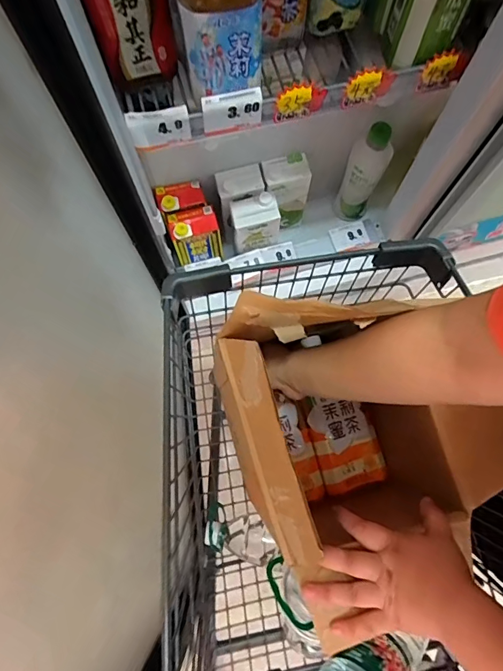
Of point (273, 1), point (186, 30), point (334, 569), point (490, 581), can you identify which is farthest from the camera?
point (490, 581)

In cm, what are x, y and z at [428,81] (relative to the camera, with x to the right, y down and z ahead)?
(23.9, -34.4, 58.0)

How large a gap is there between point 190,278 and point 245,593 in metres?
0.472

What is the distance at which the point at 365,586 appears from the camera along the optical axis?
37.4 centimetres

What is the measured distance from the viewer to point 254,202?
80.3 cm

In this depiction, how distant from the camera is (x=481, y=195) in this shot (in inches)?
27.62

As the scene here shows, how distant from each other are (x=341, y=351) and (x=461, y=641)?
234 millimetres

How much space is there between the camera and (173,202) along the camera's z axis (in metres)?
0.801

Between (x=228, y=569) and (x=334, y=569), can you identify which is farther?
(x=228, y=569)

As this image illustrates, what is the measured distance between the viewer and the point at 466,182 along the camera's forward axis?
682 mm

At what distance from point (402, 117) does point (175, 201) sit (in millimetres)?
450

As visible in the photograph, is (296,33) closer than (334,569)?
No

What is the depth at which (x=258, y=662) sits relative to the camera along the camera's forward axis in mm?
614

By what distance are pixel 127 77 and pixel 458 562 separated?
658 mm

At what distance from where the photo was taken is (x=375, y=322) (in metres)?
0.367

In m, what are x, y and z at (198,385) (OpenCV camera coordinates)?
(-0.086, 0.080, 0.689)

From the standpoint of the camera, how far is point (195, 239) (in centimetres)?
81.0

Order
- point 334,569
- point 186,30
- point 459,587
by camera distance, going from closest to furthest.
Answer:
point 459,587 → point 334,569 → point 186,30

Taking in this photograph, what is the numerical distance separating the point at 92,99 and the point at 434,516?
477 mm

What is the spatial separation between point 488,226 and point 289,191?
38.6 centimetres

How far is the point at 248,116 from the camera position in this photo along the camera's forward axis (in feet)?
1.863

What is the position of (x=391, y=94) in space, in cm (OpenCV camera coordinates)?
(19.2, -32.9, 58.4)
